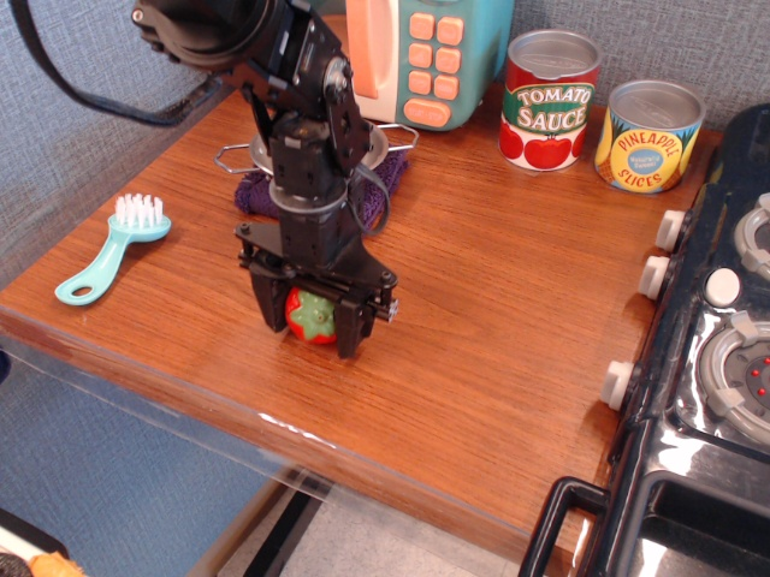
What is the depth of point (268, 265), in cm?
42.4
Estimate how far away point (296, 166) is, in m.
0.356
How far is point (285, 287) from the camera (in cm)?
44.4
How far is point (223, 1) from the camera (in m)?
0.239
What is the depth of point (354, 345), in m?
0.422
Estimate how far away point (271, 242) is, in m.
0.413
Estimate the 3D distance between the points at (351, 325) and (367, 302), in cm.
1.6
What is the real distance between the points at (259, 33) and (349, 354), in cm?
22.1
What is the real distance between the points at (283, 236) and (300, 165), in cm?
5.2
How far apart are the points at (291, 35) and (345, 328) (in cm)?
17.5
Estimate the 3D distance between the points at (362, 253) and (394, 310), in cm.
3.7
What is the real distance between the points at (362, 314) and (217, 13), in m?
0.200
